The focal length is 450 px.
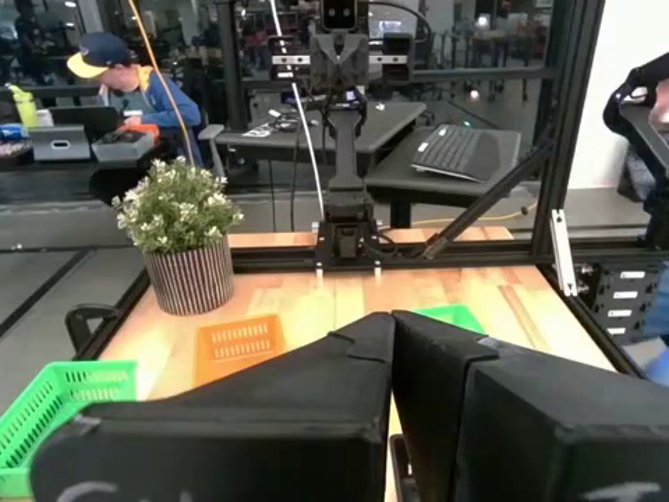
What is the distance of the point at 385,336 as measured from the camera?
0.262 ft

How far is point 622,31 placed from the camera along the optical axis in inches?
92.79

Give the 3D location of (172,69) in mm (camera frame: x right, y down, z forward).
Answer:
(-1008, -1131, 2839)

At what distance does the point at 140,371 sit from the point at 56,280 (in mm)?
2371

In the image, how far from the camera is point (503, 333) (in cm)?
68.2

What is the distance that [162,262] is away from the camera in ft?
2.30

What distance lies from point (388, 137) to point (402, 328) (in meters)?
1.20

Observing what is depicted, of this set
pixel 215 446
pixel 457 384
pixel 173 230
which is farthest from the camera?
pixel 173 230

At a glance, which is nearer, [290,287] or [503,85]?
[290,287]

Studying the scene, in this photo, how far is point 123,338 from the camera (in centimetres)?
69.8

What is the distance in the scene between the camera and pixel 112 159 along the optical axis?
204.2 cm

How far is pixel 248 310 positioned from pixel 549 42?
3.05m

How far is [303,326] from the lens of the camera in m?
0.72

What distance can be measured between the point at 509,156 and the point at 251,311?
0.81 m

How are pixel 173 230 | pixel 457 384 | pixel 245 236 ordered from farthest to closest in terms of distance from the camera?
1. pixel 245 236
2. pixel 173 230
3. pixel 457 384

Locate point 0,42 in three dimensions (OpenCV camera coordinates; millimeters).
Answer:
(-1969, -1230, 2718)

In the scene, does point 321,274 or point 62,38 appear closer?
point 321,274

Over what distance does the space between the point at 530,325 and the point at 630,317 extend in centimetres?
35.9

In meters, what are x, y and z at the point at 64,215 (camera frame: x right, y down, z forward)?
(-2.033, -0.267, 3.453)

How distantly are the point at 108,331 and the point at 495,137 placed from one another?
1148 millimetres

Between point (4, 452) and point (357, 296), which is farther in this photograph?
point (357, 296)

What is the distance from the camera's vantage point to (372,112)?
146.0 cm

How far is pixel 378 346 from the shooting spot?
0.07m
